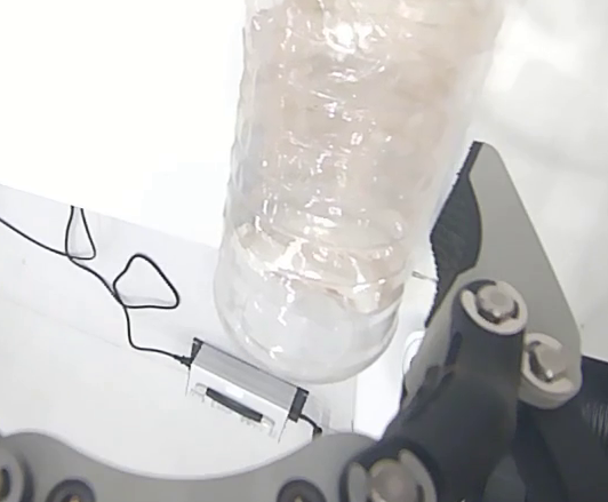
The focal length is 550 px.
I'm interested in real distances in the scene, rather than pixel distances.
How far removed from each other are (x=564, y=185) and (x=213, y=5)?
136 mm

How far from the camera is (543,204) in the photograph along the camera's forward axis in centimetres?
20.7

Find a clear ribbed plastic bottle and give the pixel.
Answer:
(364, 110)

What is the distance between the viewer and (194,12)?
0.192 m

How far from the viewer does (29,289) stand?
1.441 m

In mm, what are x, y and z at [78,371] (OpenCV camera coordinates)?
(-648, 355, 1600)

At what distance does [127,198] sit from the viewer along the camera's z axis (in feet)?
0.866

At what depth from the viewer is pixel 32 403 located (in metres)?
1.830

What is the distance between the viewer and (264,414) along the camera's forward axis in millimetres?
1306

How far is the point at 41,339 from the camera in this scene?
61.71 inches

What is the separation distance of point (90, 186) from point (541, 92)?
0.663 ft

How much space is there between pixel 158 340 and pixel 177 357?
2.42 inches

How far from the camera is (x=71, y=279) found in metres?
1.346

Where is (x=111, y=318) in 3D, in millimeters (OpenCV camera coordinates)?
(-481, 177, 1389)
